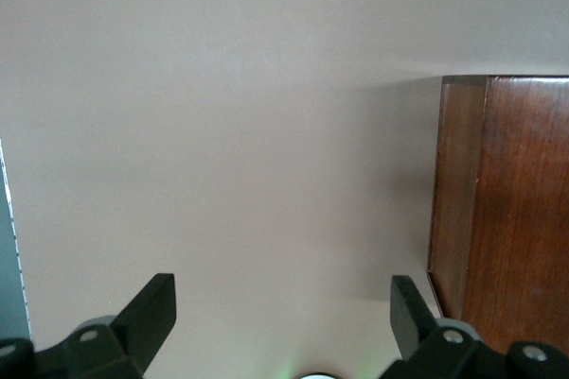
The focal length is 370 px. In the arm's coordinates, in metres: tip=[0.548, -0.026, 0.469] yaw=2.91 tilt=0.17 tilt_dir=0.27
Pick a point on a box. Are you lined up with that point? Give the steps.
Box: at (530, 209)
Going straight down, the gripper lands at: (340, 146)
Gap right in the image ≈ 0.218 m
Gap up in the image ≈ -0.040 m
Image right, in the arm's axes = (cos(yaw), sin(yaw)) = (cos(2.91), sin(2.91)) = (-0.973, 0.230)
Image up, in the arm's axes = (-sin(yaw), cos(yaw)) = (-0.230, -0.973)
Move = gap right × image right + gap up × image up = 0.218 × (-0.973, 0.230) + (-0.040) × (-0.230, -0.973) = (-0.203, 0.089) m
Goal = tip + move = (0.548, -0.026) + (-0.203, 0.089) = (0.345, 0.063) m
Distance to move = √((-0.203)² + 0.089²) = 0.222 m
Lined up (within 0.02 m)? 0.222 ≥ 0.02, so no
